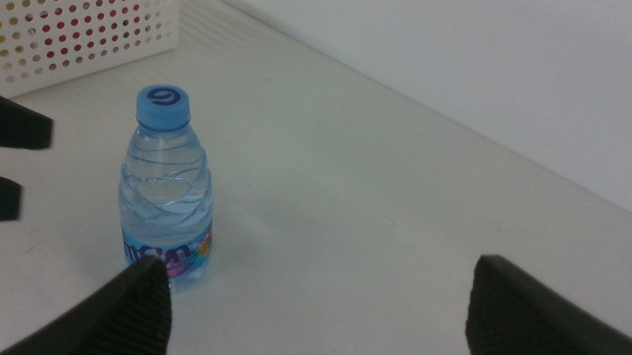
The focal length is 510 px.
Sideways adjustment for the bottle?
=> I'd say 0.089 m left.
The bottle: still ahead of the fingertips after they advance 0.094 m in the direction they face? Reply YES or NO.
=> YES
